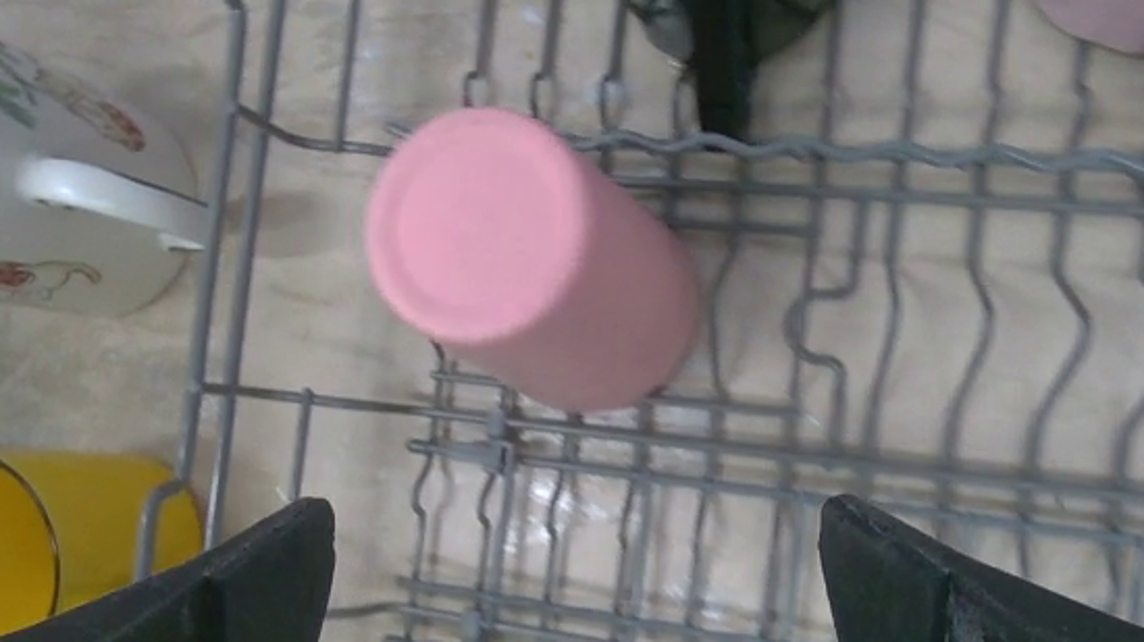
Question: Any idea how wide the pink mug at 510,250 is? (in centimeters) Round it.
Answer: approx. 6cm

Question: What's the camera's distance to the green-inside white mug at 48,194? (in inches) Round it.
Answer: approx. 11in

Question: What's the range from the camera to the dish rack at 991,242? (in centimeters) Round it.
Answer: approx. 30cm

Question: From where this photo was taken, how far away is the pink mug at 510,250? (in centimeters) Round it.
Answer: approx. 20cm

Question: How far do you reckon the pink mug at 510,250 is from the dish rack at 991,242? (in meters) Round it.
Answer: approx. 0.20m

